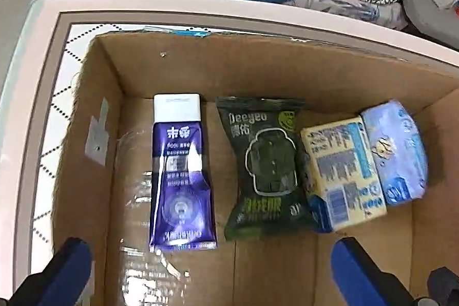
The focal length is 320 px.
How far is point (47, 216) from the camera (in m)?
0.29
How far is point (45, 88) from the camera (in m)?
0.32
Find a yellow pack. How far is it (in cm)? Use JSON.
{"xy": [343, 181], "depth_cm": 25.1}
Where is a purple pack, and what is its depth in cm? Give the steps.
Pixel: (180, 176)
Edge pixels: (179, 94), (182, 249)
Span in the image = √((182 - 179)² + (249 - 94)²) = 155 px
Actual span ≈ 14.0 cm
Depth = focal length · actual span / span in the image = 320 · 14.0 / 155 = 28.9 cm
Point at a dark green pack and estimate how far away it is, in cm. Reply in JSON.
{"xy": [266, 168], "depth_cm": 25.7}
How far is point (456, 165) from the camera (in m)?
0.23
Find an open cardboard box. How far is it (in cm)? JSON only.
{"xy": [84, 160], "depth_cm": 22.3}
